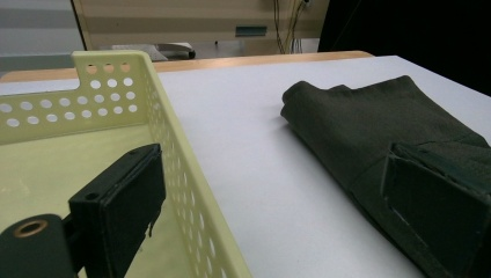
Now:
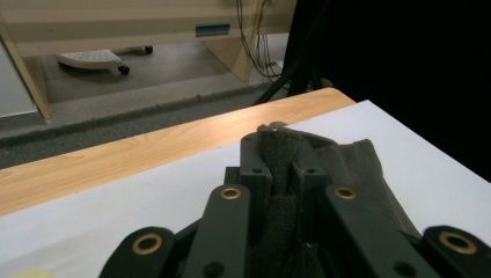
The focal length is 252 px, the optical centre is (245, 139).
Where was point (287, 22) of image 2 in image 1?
[319, 27]
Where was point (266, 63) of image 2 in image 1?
hidden
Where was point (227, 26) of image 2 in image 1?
[264, 28]
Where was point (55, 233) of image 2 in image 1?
hidden
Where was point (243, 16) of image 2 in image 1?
[280, 20]
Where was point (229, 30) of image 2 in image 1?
[266, 32]
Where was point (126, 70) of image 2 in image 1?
hidden
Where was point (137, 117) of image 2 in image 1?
hidden
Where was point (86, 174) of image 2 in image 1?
hidden
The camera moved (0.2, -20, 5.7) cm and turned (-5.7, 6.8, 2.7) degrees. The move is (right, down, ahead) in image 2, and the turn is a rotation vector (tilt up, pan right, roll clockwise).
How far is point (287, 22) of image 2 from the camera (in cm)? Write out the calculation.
Same point in image 1: (319, 27)
Lens distortion: small
With the camera's turn undone = (319, 27) rotated by (5.7, -6.8, -2.7) degrees = (284, -4)
Shift in y = -4 - 22 = -26 px
Pixels from centre = -4 - 139 = -143 px
Depth = (focal length * move down - pixels from centre * move ahead) / shift = (252 * (-20) - (-143) * 5.7) / (-26) = (-5040 - (-815.1)) / (-26) = -4224.9 / (-26) = 162.5 cm
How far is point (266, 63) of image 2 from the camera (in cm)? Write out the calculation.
Same point in image 1: hidden, so can't triangulate
Depth by eye ≈ 185.9 cm
